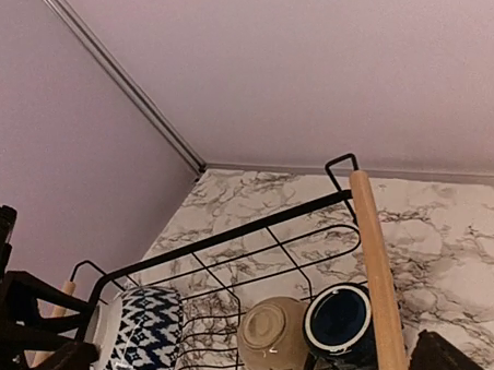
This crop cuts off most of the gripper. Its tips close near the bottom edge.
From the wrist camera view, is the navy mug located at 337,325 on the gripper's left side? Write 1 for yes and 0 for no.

0

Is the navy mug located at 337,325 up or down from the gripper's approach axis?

Down.

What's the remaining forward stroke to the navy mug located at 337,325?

17.8 centimetres.

